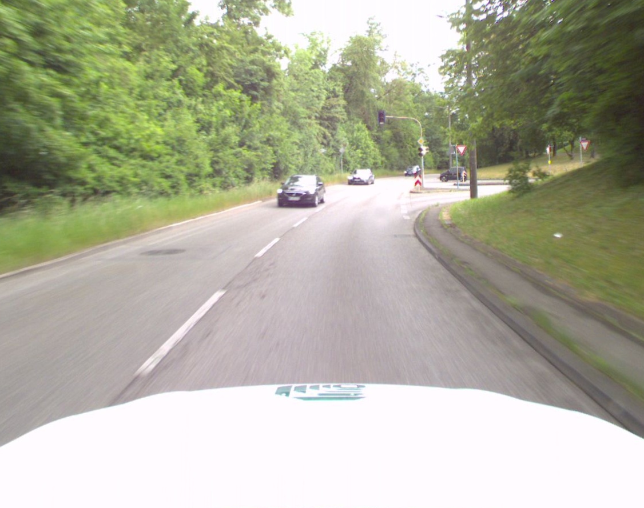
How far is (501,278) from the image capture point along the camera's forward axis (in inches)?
304

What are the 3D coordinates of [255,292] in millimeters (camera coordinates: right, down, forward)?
(-898, 471, 7530)

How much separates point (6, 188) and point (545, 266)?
12.3 meters

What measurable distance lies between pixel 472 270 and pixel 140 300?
4.68 m

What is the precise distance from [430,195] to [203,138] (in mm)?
17025

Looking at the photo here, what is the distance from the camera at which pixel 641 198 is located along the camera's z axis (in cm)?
949

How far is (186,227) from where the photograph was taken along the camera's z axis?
1588cm

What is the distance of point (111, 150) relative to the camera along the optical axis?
16722 millimetres

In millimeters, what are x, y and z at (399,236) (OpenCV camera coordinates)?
(1877, -459, 13658)

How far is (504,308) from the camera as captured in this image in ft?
20.2

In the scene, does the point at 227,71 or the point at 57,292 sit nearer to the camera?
the point at 57,292

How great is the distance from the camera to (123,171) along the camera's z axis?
642 inches

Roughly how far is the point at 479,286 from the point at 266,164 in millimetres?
26364

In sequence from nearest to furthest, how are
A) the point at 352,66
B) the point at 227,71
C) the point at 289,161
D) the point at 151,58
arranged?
the point at 151,58 → the point at 227,71 → the point at 289,161 → the point at 352,66

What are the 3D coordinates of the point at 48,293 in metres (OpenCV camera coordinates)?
(-3.62, 0.49, 7.41)

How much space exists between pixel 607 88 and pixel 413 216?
9.75 m

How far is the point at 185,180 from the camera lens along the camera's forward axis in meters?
20.0

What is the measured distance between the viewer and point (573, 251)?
828 cm

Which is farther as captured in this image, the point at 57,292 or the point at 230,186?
the point at 230,186

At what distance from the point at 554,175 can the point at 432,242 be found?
311 inches

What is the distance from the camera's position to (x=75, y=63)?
39.1 ft

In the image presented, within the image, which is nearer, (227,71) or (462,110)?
(462,110)

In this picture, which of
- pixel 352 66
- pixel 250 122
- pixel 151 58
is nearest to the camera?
pixel 151 58
